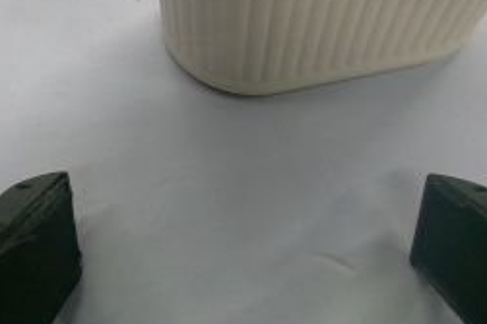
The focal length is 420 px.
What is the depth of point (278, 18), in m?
0.097
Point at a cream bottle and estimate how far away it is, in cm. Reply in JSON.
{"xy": [332, 30], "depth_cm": 10.4}
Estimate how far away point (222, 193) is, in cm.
10.8
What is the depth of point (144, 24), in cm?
13.1
